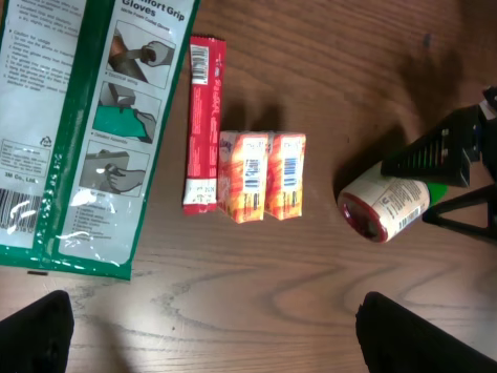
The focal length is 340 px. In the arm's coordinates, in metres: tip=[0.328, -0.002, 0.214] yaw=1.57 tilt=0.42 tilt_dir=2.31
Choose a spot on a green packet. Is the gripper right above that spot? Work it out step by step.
Green packet: pixel (76, 125)
Going straight down, the gripper lands at: (134, 187)
Offset right in the picture ≈ -0.044 m
Offset up in the picture ≈ 0.052 m
Picture right, in the arm's axes = (cos(yaw), sin(yaw)) = (cos(1.57), sin(1.57)) = (0.001, 1.000)
Picture up, in the arm's axes = (-sin(yaw), cos(yaw)) = (-1.000, 0.001)
Move = offset right × picture right + offset up × picture up = -0.044 × (0.001, 1.000) + 0.052 × (-1.000, 0.001) = (-0.052, -0.044) m
Target = tip + move = (0.328, -0.002) + (-0.052, -0.044) = (0.276, -0.046) m
Distance to move = √((-0.052)² + (-0.044)²) = 0.068 m
Lined up (within 0.02 m)? 0.068 ≥ 0.02, so no
